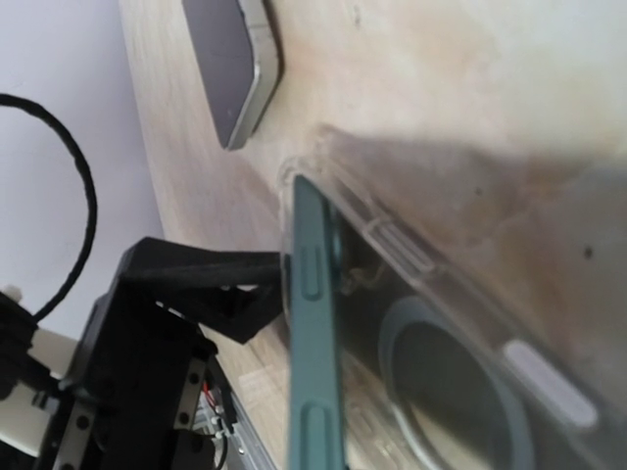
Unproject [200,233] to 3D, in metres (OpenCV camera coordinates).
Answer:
(-0.084, -0.001, 0.382)

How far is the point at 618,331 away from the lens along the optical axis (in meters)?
0.07

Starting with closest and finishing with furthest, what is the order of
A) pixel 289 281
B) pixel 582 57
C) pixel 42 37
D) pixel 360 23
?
pixel 582 57 → pixel 360 23 → pixel 289 281 → pixel 42 37

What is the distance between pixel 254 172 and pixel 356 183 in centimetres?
9.1

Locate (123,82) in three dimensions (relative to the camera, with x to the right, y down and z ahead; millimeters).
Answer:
(-247, -204, 629)

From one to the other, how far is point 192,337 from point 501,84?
0.19m

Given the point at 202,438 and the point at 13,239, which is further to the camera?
the point at 13,239

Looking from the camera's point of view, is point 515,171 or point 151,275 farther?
point 151,275

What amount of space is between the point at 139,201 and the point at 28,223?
15.9 cm

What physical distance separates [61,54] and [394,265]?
62.6 cm

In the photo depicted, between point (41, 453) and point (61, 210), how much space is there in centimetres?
54.6

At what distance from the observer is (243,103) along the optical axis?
16.3cm

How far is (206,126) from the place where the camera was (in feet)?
0.90

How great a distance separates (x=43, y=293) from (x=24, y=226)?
0.349ft

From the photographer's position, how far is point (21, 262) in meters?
0.65

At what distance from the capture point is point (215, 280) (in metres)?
0.19

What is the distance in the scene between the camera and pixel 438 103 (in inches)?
3.59

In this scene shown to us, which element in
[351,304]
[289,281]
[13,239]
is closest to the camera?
[351,304]

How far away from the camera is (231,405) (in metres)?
0.48

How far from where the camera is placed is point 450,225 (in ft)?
0.32

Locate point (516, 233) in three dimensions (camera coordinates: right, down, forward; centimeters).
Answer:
(3.6, 0.0, 8.2)

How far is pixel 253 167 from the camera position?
0.21 meters

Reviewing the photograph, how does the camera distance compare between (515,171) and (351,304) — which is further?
(351,304)
